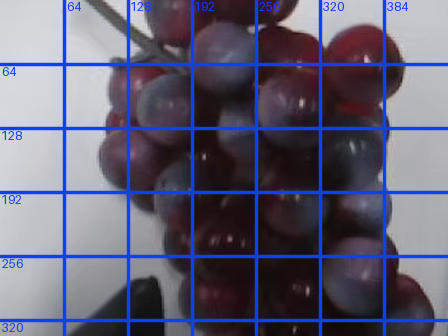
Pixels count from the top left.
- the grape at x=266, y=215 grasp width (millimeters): 17
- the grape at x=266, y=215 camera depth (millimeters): 152
